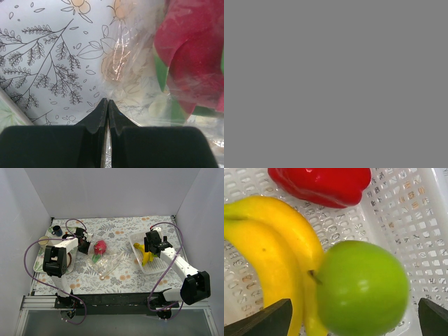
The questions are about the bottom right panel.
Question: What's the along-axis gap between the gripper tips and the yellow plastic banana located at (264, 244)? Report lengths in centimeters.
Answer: 6.0

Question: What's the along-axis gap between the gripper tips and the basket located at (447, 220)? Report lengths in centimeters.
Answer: 8.7

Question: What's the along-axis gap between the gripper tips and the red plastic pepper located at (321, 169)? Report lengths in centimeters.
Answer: 11.3

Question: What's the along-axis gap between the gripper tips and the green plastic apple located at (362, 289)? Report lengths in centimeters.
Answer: 2.7

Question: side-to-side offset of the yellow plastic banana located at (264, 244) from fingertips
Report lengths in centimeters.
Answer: left 7.6

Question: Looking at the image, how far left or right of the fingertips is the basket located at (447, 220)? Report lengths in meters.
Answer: right 0.083

